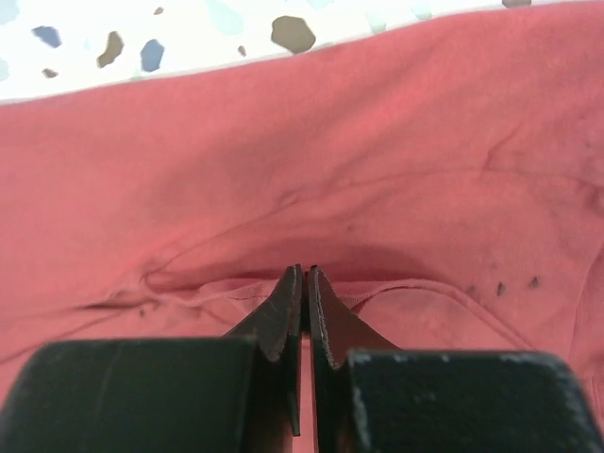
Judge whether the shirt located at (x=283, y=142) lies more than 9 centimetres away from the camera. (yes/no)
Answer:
Yes
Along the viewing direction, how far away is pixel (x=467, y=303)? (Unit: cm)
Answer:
17.9
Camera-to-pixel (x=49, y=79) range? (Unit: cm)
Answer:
19.1
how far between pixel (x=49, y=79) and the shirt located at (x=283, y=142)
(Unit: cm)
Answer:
13.4
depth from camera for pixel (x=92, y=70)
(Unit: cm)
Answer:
18.7
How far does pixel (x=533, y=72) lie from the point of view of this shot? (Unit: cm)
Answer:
14.1
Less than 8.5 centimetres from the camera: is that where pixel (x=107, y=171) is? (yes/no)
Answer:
No
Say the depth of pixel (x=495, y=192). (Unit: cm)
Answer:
16.4
